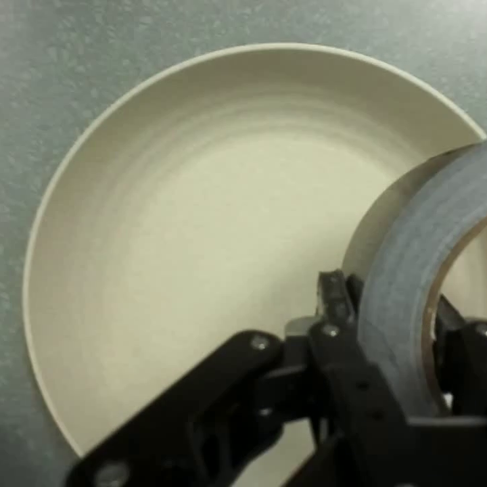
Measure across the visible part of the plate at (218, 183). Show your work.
Real size ≈ 22.4 cm
Edge pixels: (28, 342), (401, 71)
Size in pixels = √((401 − 28)² + (342 − 71)²) = 461 px
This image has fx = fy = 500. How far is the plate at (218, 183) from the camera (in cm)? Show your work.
Distance from the camera = focal length × real size ÷ size in pixels = 500 × 22.4 ÷ 461 = 24.3 cm
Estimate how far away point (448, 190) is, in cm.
13.5
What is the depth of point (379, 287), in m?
0.138
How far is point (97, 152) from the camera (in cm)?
24.2
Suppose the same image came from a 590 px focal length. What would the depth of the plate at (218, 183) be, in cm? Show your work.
Distance from the camera = focal length × real size ÷ size in pixels = 590 × 22.4 ÷ 461 = 28.7 cm
